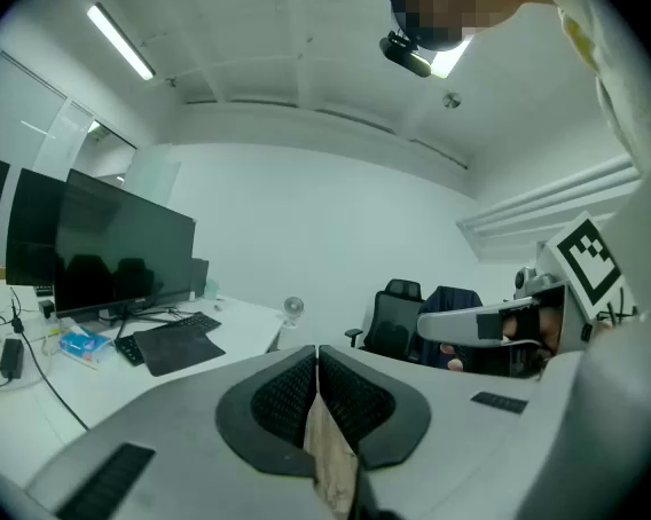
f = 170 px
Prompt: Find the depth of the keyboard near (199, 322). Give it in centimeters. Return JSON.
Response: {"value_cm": 59.7}

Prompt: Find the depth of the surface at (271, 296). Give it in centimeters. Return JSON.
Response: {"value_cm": 173.1}

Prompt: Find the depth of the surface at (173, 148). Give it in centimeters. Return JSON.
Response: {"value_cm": 185.3}

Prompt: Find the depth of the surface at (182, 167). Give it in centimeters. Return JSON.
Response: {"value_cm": 182.7}

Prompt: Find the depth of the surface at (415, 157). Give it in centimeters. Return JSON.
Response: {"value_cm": 211.0}

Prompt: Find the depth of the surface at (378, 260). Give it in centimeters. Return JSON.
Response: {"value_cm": 184.7}

